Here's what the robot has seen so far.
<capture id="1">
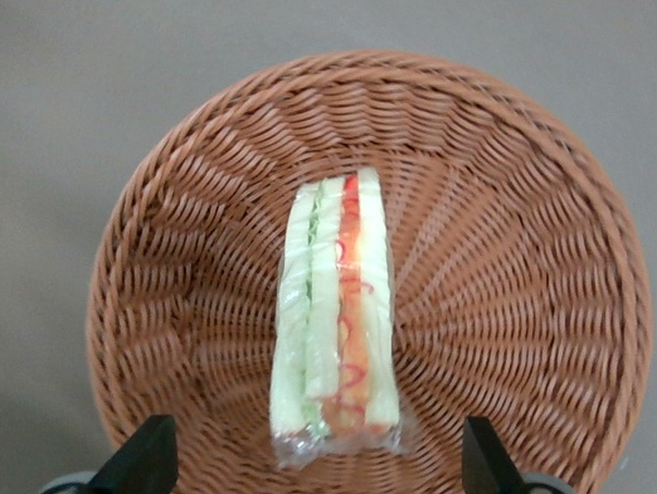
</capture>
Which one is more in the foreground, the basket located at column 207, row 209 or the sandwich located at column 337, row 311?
the sandwich

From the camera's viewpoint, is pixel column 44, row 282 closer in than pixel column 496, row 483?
no

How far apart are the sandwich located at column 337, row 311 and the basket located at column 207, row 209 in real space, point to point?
117 mm

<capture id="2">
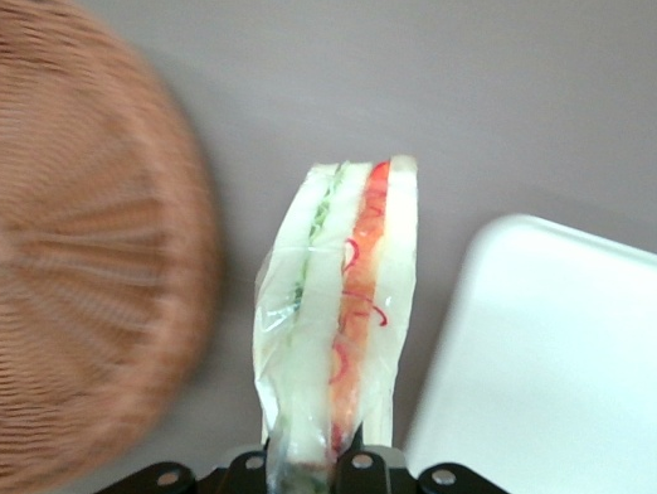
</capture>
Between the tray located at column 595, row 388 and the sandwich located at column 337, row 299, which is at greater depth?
the tray

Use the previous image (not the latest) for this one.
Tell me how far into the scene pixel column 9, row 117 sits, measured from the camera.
309 mm

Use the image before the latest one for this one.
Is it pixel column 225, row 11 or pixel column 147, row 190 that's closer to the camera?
pixel column 147, row 190

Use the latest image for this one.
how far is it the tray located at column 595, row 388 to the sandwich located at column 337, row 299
257 mm

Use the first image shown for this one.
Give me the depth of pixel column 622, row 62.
282 mm

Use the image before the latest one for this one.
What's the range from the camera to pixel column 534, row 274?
283 mm

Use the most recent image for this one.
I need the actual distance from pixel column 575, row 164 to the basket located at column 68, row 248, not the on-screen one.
324 mm

